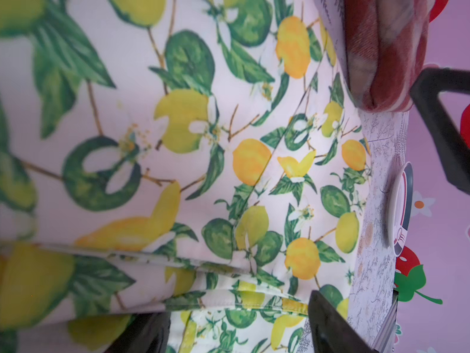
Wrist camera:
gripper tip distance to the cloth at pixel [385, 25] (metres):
0.258
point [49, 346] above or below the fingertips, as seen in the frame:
below
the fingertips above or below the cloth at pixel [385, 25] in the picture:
below
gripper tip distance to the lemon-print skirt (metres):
0.070
